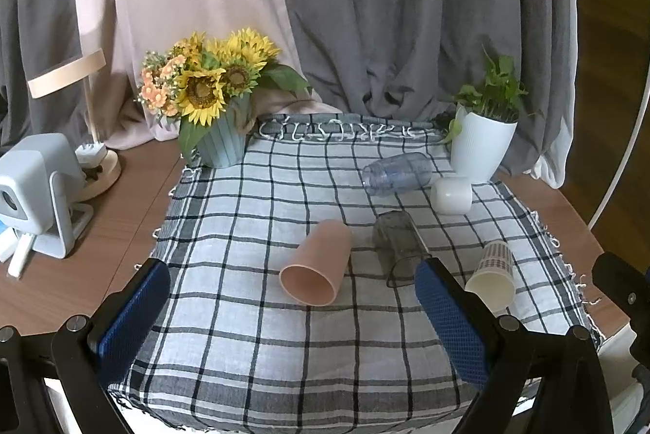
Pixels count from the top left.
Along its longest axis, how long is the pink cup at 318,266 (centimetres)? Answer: 12.0
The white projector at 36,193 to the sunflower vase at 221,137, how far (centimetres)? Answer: 36.3
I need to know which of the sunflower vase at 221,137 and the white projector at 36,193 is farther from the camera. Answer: sunflower vase
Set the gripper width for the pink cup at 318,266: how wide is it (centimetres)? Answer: 6.8
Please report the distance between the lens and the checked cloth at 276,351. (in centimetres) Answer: 30.7
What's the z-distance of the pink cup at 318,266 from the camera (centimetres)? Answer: 33.1
